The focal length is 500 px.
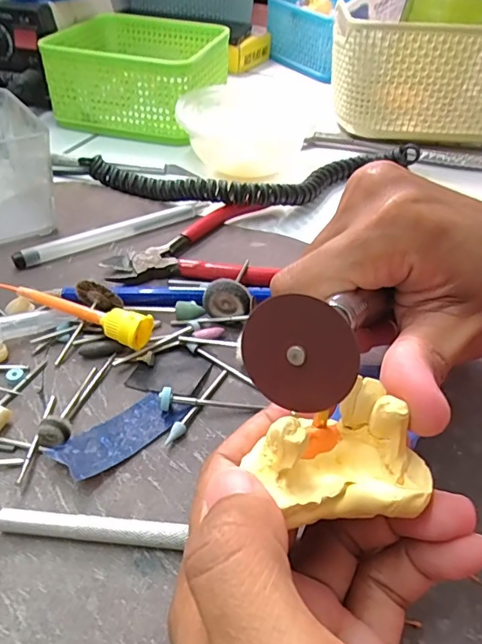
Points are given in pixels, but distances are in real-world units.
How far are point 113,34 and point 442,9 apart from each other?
293mm

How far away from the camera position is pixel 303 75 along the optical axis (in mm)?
577

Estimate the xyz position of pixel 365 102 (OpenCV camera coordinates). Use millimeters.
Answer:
(99, -175, 404)

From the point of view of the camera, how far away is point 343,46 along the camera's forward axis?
0.403 meters

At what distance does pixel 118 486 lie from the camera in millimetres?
189

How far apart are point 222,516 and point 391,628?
78 mm

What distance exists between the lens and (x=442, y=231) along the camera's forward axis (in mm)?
164

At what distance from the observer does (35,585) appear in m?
0.162

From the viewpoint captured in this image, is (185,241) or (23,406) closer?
(23,406)

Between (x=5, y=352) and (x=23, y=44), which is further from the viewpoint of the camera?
(x=23, y=44)

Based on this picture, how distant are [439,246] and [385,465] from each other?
7.4 cm

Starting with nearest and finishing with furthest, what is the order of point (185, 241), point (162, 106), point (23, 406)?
point (23, 406)
point (185, 241)
point (162, 106)

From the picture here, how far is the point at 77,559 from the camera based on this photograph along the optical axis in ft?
0.552

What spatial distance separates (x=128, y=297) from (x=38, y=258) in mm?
65

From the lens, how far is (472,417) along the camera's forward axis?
8.71 inches

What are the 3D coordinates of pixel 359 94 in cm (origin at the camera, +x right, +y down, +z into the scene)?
(9.5, -18.0, 40.3)

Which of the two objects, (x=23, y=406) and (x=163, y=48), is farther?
(x=163, y=48)

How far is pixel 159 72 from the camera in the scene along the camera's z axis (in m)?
0.386

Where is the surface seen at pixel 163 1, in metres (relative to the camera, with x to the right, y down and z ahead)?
(-0.096, -0.399, 0.635)

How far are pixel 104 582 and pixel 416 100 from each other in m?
0.395

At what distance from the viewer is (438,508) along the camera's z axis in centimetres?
13.2

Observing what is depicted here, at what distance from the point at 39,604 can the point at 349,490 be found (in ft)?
0.346

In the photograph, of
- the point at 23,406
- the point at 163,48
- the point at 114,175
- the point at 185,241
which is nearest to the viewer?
the point at 23,406
